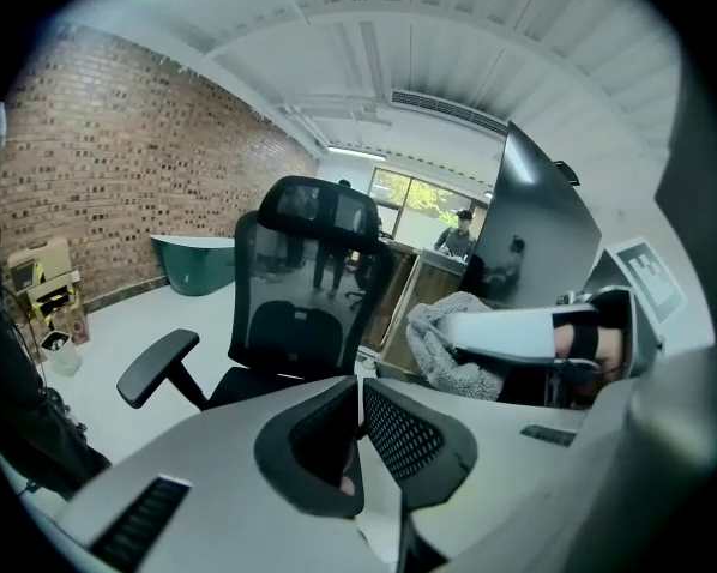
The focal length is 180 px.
Q: What distance separates the point at <300, 210> from the camera?
1. 49.2cm 2. 23.8cm
A: 1
Q: Farther one, the chair near <303, 303> or the point at <315, 422>?
1. the point at <315, 422> 2. the chair near <303, 303>
A: 2
Q: Of the point at <232, 233> and the point at <228, 396>, which sits deeper in the scene?
1. the point at <232, 233> 2. the point at <228, 396>
A: 1
Q: Is the separation between the point at <324, 297> and the camera under 100cm?
1. Yes 2. No
A: 1
